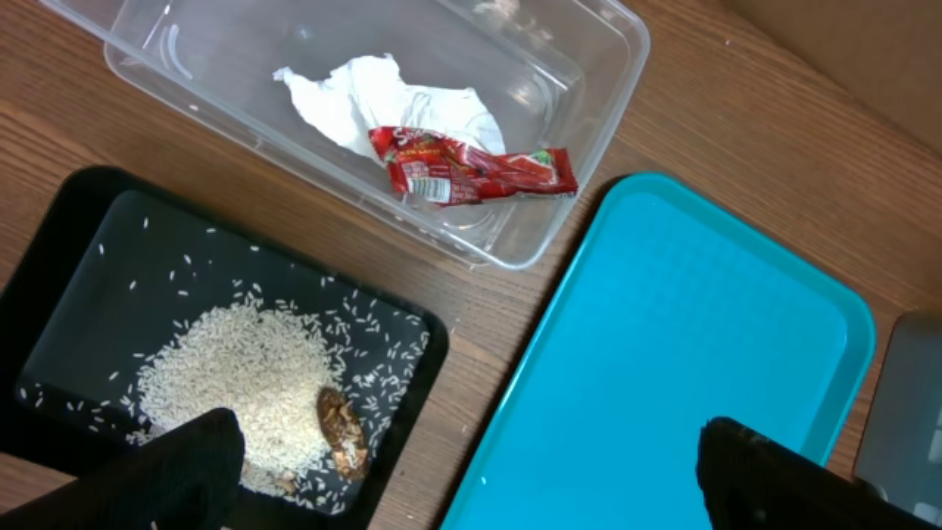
### The black tray at (x=77, y=324), left or right of the fingertips, and how much? A rough figure will do. Reply in plain English.
274 mm left, roughly.

### Tell me how far into the scene the black tray at (x=77, y=324) sits, measured from the camera. A rough figure will do. Reply in plain English.
328 mm, roughly.

